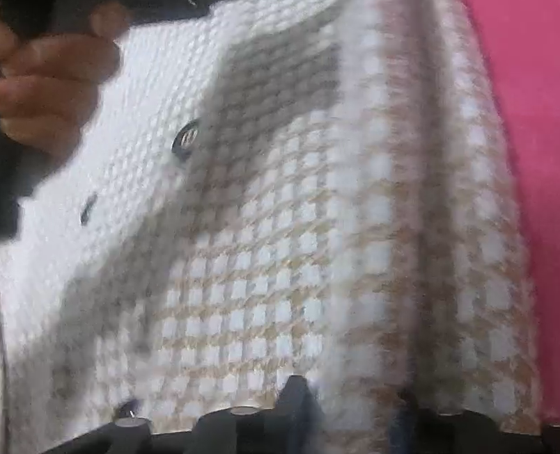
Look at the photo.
The actual distance between point (389, 167) and point (502, 231) is close to 4.0 cm.
From where the picture was taken, point (389, 167) is about 15.6 cm away.
Along the camera's viewing axis, point (405, 192) is 15.1 cm out.
